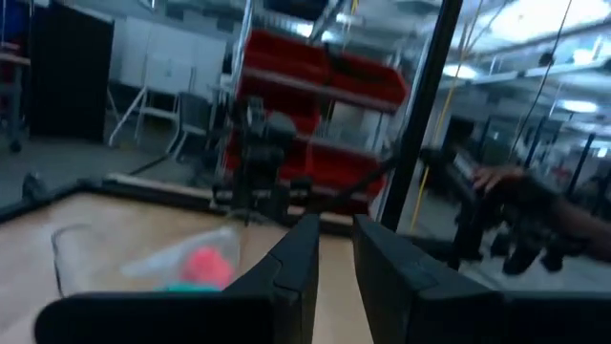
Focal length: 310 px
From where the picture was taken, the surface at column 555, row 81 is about 4.01 meters away.
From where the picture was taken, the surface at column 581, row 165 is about 3.90 meters away.
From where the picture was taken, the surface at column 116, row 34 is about 3.94 meters away.
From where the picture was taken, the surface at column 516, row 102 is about 4.14 meters away.
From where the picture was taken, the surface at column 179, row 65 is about 4.10 meters away.
